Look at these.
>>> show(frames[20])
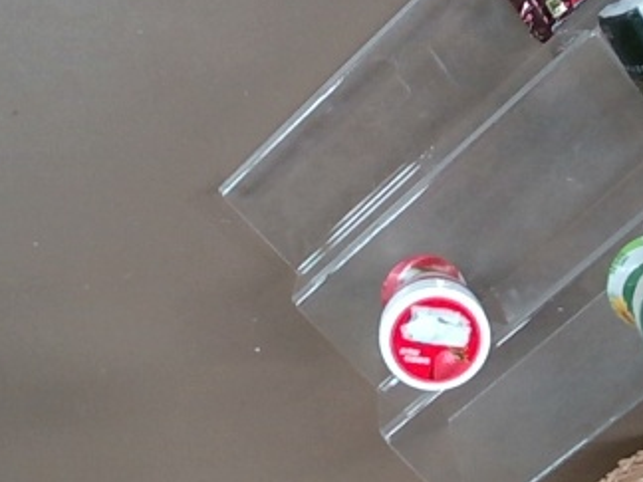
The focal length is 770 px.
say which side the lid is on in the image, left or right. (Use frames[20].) Right
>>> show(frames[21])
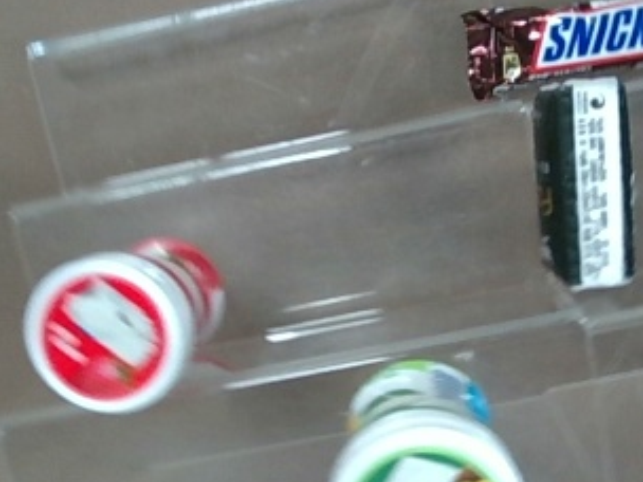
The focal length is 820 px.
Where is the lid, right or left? Left
